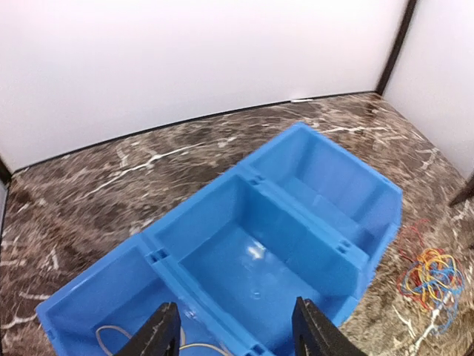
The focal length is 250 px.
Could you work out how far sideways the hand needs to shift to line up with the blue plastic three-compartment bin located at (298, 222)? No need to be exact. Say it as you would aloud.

Eight centimetres to the right.

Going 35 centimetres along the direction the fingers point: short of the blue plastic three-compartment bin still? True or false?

False.

